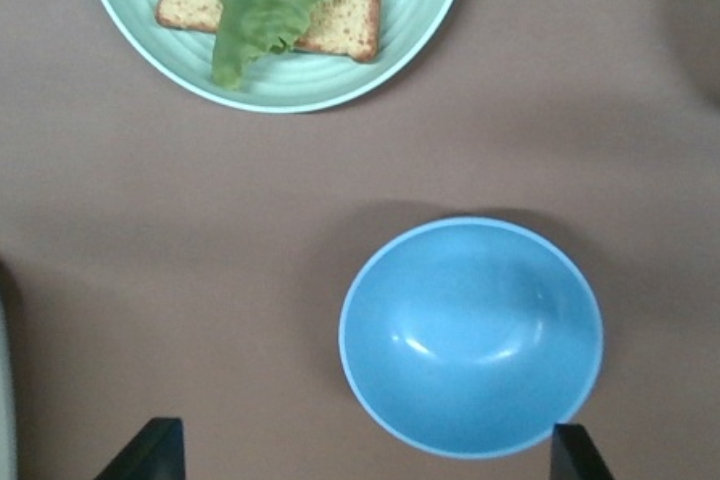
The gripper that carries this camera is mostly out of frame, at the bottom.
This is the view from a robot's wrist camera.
Looking at the image, does the blue bowl @ <471, 335> sit to the right of the end effector? (Y/N)
Answer: Y.
Is the blue bowl @ <471, 335> beyond where the jaws end up after a 160 mm advance along their pointing direction? (Y/N)
Answer: Y.
